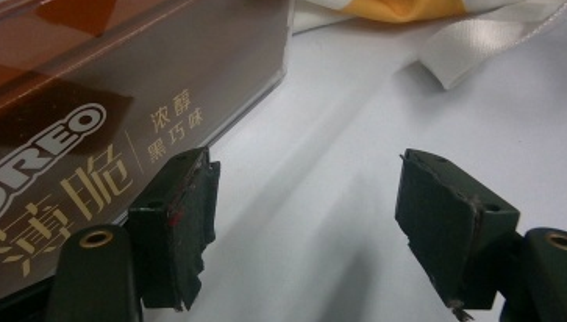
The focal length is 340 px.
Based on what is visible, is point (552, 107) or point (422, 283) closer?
point (422, 283)

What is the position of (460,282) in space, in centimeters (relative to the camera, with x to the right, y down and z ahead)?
(3.7, 2.5, 7.1)

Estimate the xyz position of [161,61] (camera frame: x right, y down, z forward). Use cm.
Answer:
(-3.3, -2.7, 9.2)

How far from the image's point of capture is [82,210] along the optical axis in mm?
90

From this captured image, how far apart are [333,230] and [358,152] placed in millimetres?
38

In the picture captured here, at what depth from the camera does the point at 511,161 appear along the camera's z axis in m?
0.147

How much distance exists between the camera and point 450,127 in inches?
6.09

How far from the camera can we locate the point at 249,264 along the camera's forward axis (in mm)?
108

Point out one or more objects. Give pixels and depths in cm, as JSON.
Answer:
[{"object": "brown Oreo box", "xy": [61, 124], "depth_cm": 7.3}]

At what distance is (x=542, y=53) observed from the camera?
0.199m

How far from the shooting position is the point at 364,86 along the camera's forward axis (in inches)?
6.49

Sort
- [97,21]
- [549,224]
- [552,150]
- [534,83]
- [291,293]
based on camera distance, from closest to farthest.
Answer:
[97,21] < [291,293] < [549,224] < [552,150] < [534,83]

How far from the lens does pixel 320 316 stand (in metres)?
0.101

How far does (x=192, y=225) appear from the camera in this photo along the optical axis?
0.073 metres

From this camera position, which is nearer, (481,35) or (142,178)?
(142,178)

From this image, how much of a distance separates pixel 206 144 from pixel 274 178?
0.030m

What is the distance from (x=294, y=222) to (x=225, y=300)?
0.034 metres
